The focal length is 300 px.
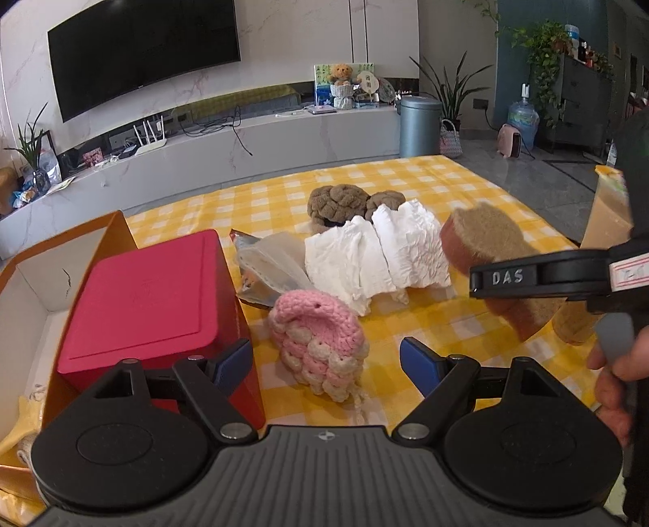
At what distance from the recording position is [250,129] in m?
1.456

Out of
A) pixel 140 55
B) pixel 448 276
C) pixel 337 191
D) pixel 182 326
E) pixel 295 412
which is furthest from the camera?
pixel 140 55

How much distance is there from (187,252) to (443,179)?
481 millimetres

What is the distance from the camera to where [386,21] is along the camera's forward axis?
54.66 inches

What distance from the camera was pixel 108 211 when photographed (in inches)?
57.47

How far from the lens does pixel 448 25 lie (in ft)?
4.744

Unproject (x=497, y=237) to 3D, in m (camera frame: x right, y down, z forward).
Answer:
(0.133, -0.026, 0.207)

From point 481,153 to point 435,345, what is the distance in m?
2.027

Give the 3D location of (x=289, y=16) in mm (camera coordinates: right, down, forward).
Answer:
(-208, -1461, 1272)

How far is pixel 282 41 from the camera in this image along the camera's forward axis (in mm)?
1369

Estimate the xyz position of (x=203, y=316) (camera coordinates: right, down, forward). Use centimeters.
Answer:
(-6.4, 2.4, 15.0)

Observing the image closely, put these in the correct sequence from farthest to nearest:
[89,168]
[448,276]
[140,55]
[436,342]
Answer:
[89,168]
[140,55]
[448,276]
[436,342]

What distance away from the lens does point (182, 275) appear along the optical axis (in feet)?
0.567

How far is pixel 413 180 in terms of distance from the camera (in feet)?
1.716

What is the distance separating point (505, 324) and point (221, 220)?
41.8 centimetres

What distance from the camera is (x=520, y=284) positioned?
0.129 m

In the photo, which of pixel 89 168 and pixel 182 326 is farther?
pixel 89 168

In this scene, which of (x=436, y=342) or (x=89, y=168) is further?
(x=89, y=168)

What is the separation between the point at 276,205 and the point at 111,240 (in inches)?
10.83

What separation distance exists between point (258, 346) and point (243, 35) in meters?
1.776

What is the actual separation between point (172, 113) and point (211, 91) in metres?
0.268

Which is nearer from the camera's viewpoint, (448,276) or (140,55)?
(448,276)

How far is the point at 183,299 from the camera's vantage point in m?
0.156
